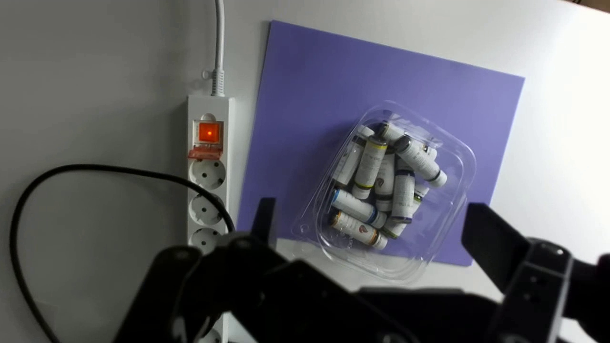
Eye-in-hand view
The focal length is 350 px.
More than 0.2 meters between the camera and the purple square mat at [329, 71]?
yes
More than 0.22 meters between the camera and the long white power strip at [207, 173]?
yes
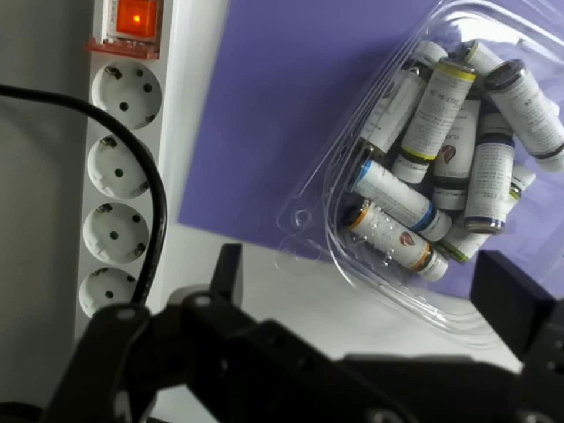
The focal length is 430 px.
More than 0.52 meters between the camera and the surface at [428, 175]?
no
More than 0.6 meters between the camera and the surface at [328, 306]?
no
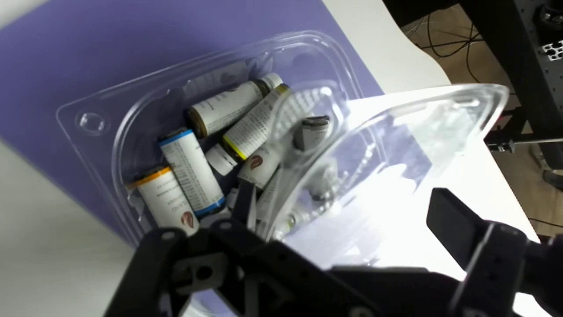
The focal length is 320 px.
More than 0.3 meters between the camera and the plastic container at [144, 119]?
no
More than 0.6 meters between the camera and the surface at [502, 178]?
no
